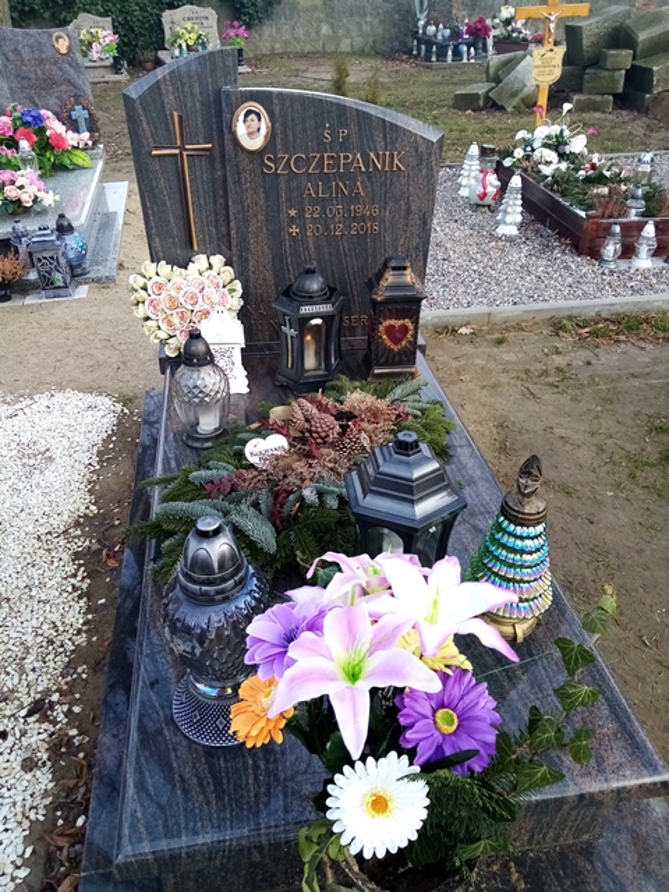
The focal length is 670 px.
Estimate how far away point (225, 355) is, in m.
1.871
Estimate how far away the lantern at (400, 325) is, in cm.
194.3
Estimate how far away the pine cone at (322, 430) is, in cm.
150.6
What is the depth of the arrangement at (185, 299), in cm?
199.0
